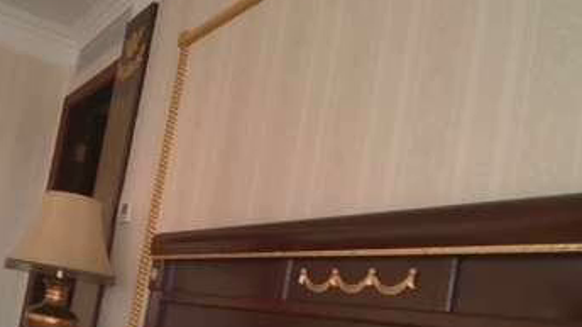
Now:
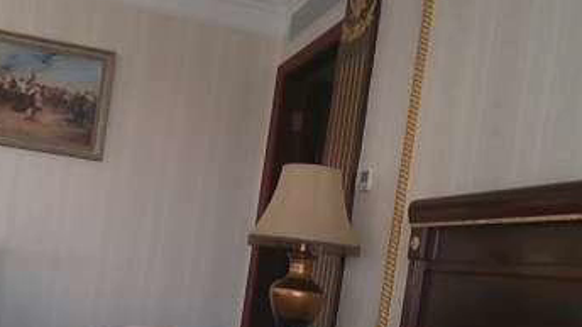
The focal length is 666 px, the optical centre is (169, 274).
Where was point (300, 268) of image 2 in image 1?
[55, 295]
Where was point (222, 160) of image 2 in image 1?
[3, 183]
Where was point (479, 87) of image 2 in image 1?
[215, 133]
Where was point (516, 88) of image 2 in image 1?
[241, 137]
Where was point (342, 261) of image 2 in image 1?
[101, 290]
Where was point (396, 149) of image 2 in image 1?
[151, 185]
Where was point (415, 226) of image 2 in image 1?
[155, 258]
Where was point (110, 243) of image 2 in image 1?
out of view
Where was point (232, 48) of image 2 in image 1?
[20, 73]
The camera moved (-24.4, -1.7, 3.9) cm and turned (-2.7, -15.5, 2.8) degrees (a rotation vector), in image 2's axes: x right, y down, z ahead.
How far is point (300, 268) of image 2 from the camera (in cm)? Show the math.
In image 1: (55, 295)
Lens distortion: small
Without the rotation = (55, 295) rotated by (2.7, 15.5, -2.8) degrees = (237, 264)
Disparity in x = 237 − 300 = -63 px
Pixels from centre = 237 − 169 = 68 px
Depth = (focal length × move right − pixels from centre × move ahead) / disparity = (666 × (-24.4) − 68 × 3.9) / (-63) = (-16250.4 − 265.2) / (-63) = -16515.6 / (-63) = 262.2 cm
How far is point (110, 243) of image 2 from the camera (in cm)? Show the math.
In image 1: out of view, so can't triangulate
Estimated depth ≈ 375.5 cm
